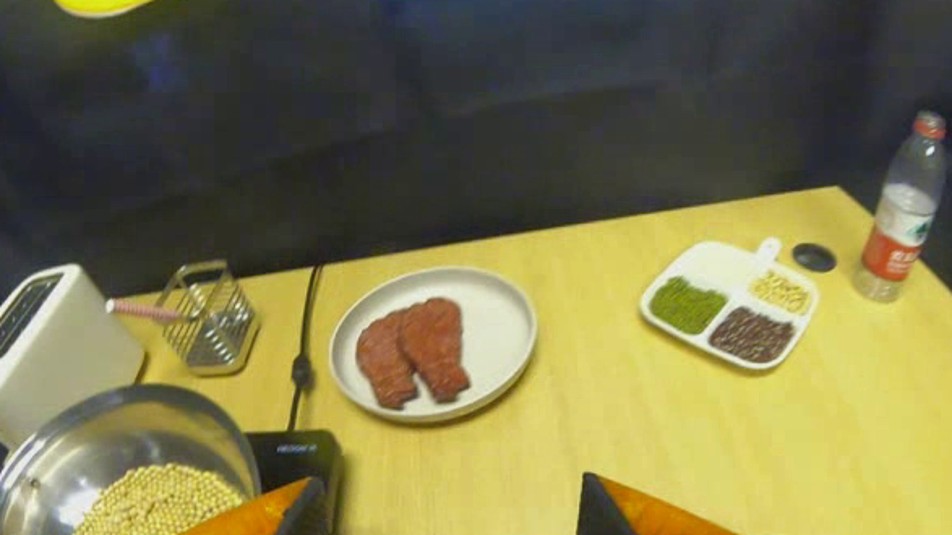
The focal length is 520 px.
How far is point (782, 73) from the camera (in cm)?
52.1
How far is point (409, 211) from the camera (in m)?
0.657
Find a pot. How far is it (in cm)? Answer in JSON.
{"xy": [57, 472], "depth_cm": 30.3}
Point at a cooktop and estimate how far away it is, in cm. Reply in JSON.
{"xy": [299, 451], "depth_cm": 37.4}
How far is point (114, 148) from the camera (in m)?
0.572
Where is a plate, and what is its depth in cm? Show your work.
Location: (500, 302)
Endpoints: (328, 346), (536, 346)
Apparent size = 536 - 328 = 208 px
Actual size: about 21.1 cm
Depth = focal length * actual size / apparent size = 520 * 21.1 / 208 = 52.8 cm
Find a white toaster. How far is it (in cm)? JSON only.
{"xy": [42, 350], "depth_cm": 40.4}
